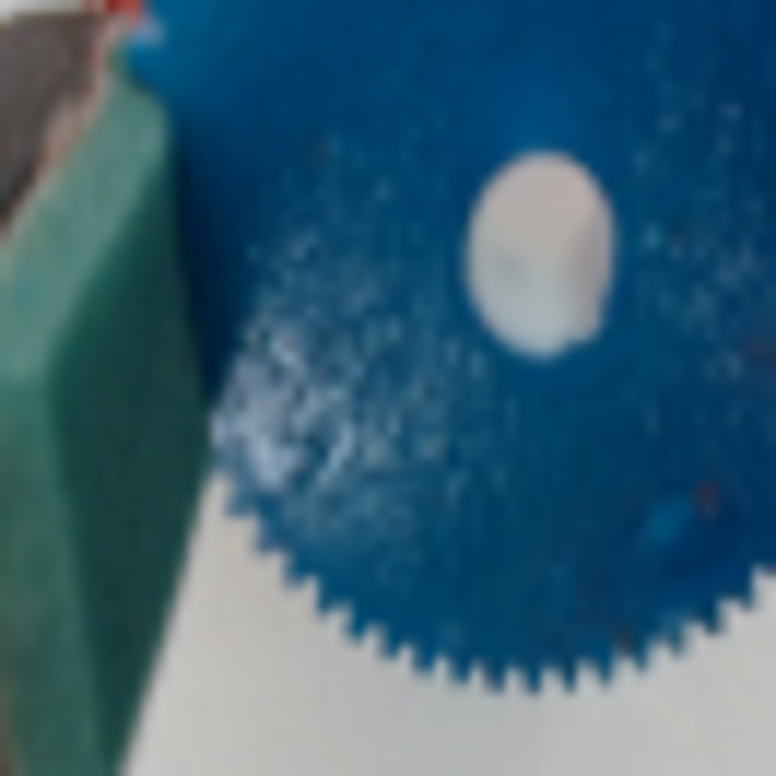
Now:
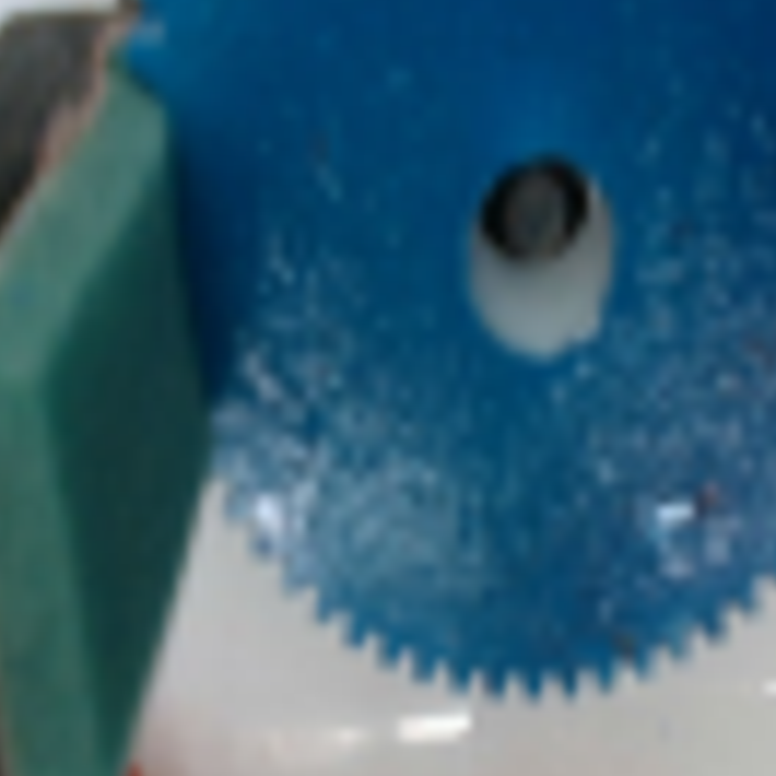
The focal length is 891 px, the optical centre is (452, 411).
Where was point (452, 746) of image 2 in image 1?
out of view
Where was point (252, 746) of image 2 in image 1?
out of view
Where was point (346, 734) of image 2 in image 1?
out of view
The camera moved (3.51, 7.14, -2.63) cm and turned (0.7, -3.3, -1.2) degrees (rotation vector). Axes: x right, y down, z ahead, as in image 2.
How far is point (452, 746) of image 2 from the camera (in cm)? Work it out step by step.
Match in image 1: out of view, so can't triangulate
Depth ~ 35.3 cm
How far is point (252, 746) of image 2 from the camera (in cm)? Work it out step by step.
Match in image 1: out of view, so can't triangulate
Depth ~ 34.8 cm
